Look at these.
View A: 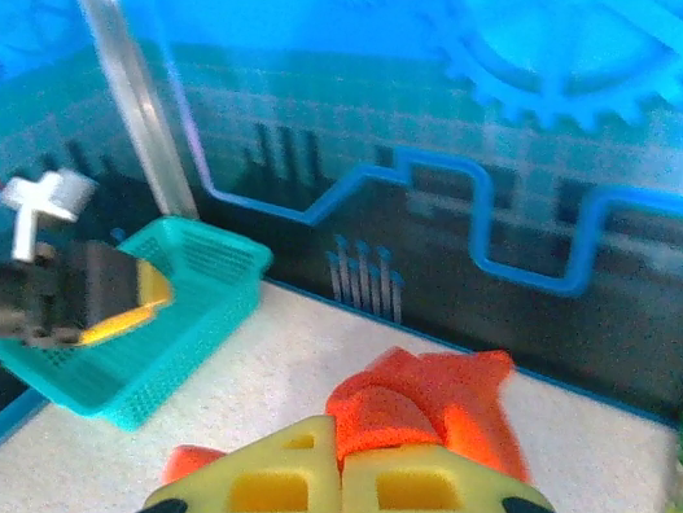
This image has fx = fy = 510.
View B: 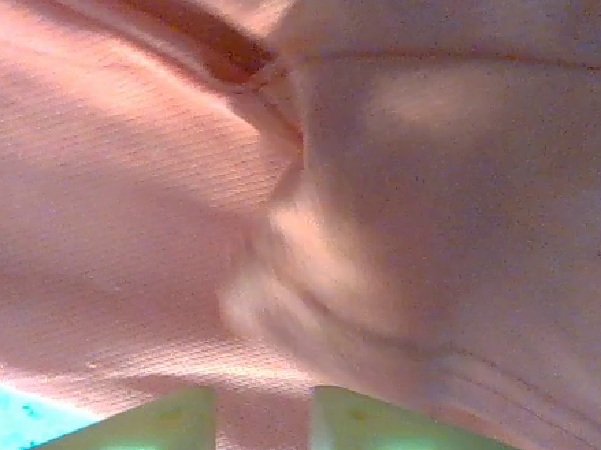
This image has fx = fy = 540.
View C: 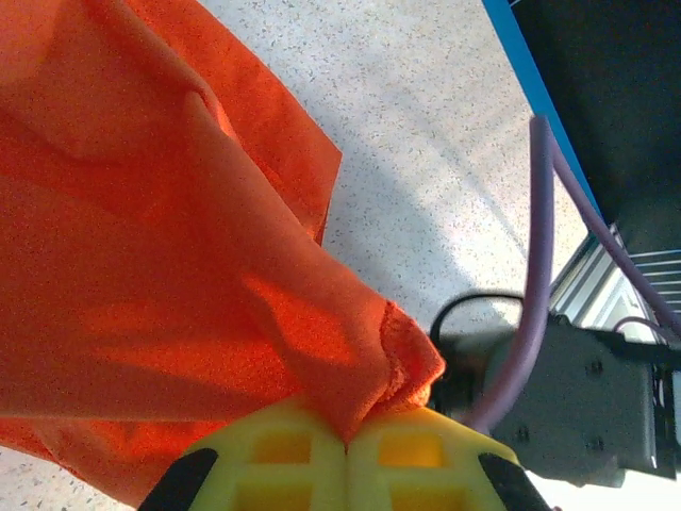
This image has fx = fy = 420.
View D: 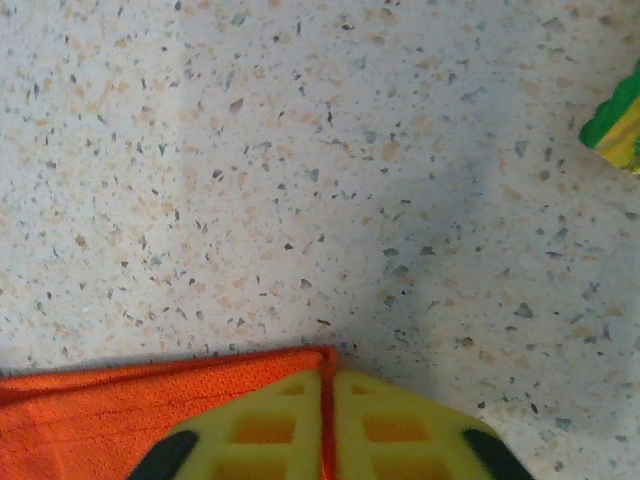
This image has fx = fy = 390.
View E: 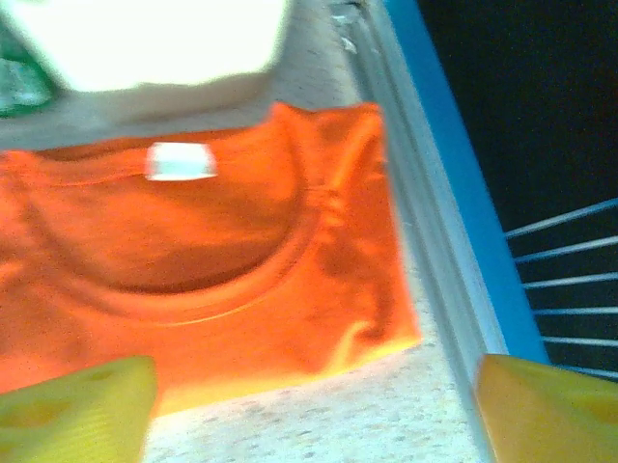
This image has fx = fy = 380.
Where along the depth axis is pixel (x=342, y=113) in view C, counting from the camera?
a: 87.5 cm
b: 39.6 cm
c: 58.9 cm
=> b
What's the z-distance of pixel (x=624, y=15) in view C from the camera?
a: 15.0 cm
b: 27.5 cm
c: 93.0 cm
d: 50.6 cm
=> d
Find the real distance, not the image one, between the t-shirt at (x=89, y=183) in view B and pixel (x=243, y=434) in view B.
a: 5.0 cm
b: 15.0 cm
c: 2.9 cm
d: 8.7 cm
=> d
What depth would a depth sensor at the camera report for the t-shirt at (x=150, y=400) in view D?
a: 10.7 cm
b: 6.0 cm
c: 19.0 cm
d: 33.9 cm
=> a
